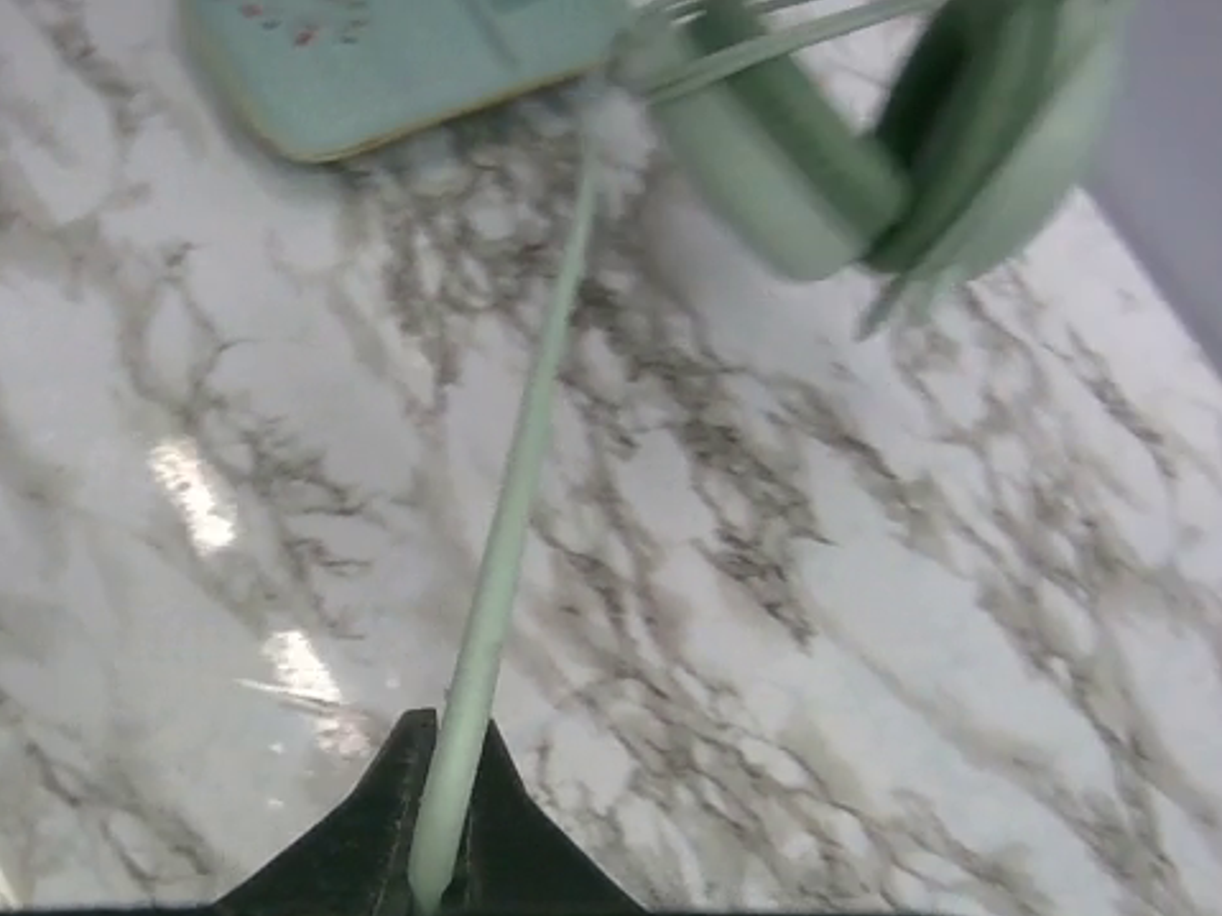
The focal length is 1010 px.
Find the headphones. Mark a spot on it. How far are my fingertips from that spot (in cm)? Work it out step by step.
Where the fingertips would meet: pixel (448, 725), depth ≈ 14.9 cm
Headphones: pixel (988, 126), depth ≈ 30.7 cm
Ahead = object depth − fingertip depth = 30.7 − 14.9 = 15.8 cm
Right of the fingertips ≈ 16.1 cm
Down from the fingertips ≈ -16.4 cm
Total distance = √(ahead² + right² + down²) = √(15.8² + 16.1² + (-16.4)²) = 27.9 cm
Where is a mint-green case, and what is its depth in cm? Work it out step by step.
Position in the image: (338, 65)
Edge pixels: (205, 67), (593, 67)
Size in pixels = 593 − 205 = 388 px
Real size ≈ 18.9 cm
Depth = focal length × real size / size in pixels = 1010 × 18.9 / 388 = 49.2 cm
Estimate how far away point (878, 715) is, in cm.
46.5
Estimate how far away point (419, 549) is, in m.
0.439
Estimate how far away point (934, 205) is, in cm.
32.3
